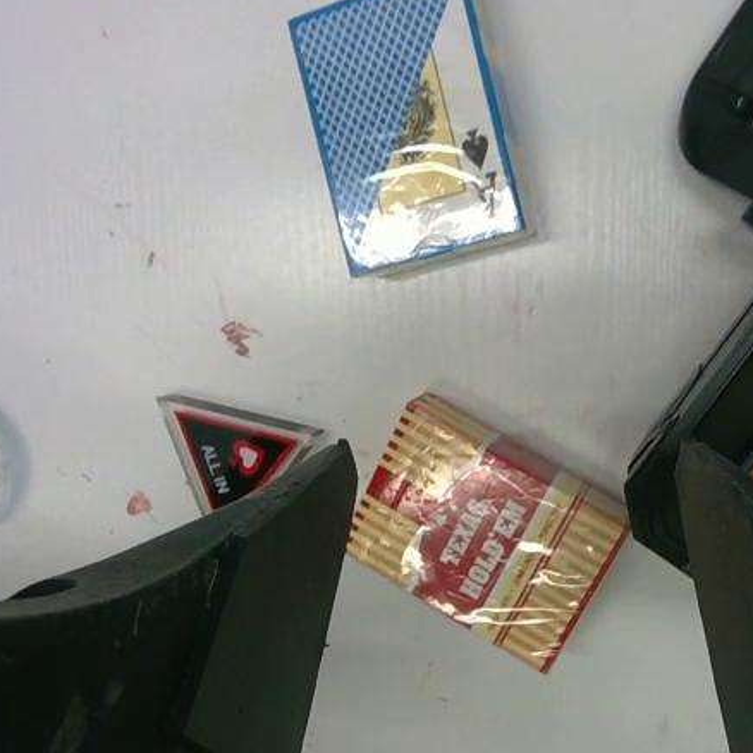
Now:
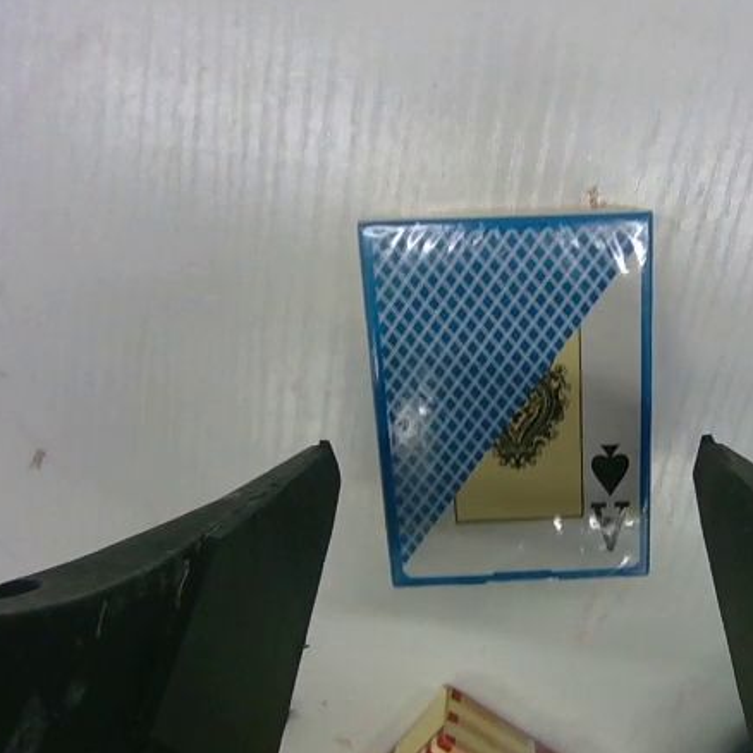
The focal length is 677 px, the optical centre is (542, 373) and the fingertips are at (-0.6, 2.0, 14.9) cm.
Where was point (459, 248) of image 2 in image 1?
[347, 17]
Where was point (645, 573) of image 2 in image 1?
[523, 229]
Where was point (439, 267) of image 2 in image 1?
[337, 34]
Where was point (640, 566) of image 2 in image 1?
[518, 223]
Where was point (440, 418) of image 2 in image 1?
[357, 139]
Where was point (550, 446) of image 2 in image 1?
[431, 141]
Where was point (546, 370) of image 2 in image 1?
[417, 85]
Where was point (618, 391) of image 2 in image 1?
[467, 88]
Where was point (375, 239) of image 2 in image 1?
[298, 28]
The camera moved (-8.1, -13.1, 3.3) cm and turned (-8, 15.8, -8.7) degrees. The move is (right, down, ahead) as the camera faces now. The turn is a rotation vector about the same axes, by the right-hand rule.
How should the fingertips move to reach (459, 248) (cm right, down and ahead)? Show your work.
In image 1: (347, 17)
Lens distortion: small
Without the rotation = (347, 17) rotated by (8, -15.8, 8.7) degrees = (170, -220)
Parallax in y = -220 - 248 = -468 px
Pixels from centre = -220 - 373 = -593 px
Depth = (focal length * move down - pixels from centre * move ahead) / parallax = (677 * (-13.1) - (-593) * 3.3) / (-468) = (-8868.7 - (-1956.9)) / (-468) = -6911.8 / (-468) = 14.8 cm
Right of the camera = (x - centre x) * depth / focal length = (459 - 542) * 14.8 / 677 = -1.8 cm
Down from the camera = (y - centre y) * depth / focal length = (248 - 373) * 14.8 / 677 = -2.7 cm
From the fingertips = (right, down, depth) - fingertips = (-1.8, -2.7, 14.8) - (-0.6, 2.0, 14.9) = (-1.2, -4.7, -0.1) cm
Would the fingertips close on that exact spot? no
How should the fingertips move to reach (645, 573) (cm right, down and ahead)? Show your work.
In image 1: (523, 229)
Lens distortion: small
Without the rotation = (523, 229) rotated by (8, -15.8, 8.7) degrees = (357, 101)
Parallax in y = 101 - 573 = -472 px
Pixels from centre = 101 - 373 = -272 px
Depth = (focal length * move down - pixels from centre * move ahead) / parallax = (677 * (-13.1) - (-272) * 3.3) / (-472) = (-8868.7 - (-897.6)) / (-472) = -7971.1 / (-472) = 16.9 cm
Right of the camera = (x - centre x) * depth / focal length = (645 - 542) * 16.9 / 677 = 2.6 cm
Down from the camera = (y - centre y) * depth / focal length = (573 - 373) * 16.9 / 677 = 5.0 cm
From the fingertips = (right, down, depth) - fingertips = (2.6, 5.0, 16.9) - (-0.6, 2.0, 14.9) = (3.2, 3.0, 2.0) cm
Would the fingertips close on that exact spot? no
